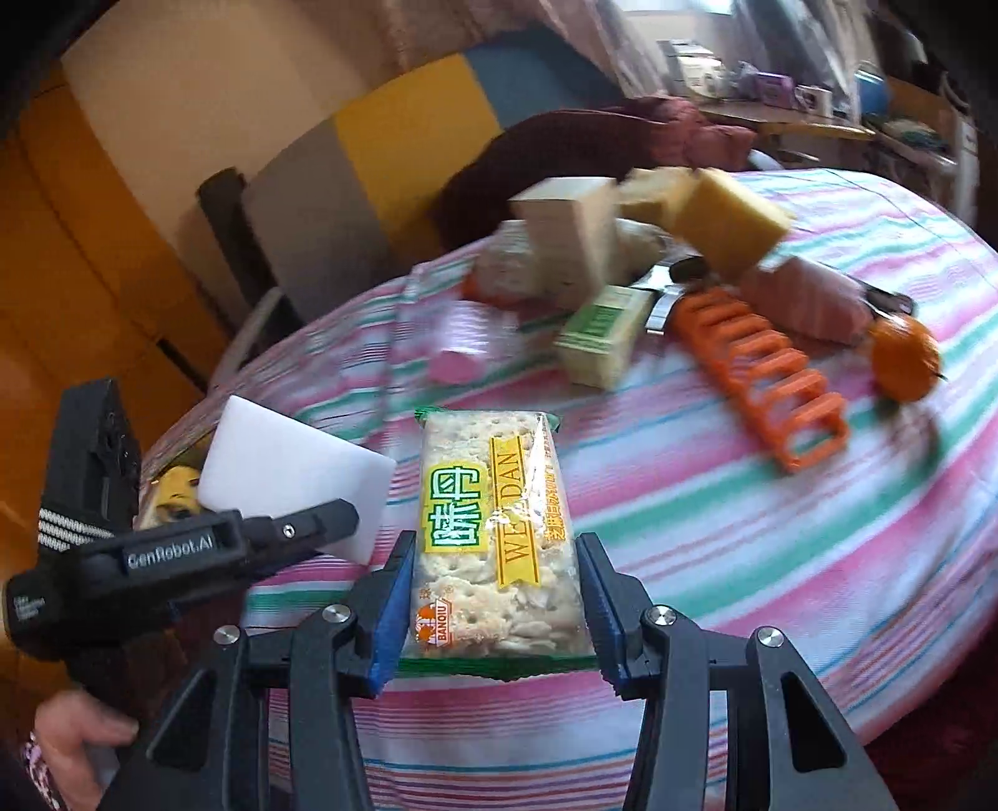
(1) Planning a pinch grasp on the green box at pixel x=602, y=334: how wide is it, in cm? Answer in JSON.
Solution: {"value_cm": 4.2}
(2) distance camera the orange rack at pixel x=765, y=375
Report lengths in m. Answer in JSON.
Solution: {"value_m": 0.175}
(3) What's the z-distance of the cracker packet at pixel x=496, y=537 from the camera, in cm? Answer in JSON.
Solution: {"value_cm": 11.1}
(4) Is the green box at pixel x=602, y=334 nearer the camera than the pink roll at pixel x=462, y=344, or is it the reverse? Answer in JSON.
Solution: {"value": "green box"}
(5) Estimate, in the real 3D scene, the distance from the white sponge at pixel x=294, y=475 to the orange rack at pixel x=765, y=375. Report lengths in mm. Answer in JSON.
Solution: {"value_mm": 254}
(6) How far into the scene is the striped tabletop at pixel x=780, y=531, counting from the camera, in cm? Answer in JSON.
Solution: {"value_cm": 13.2}
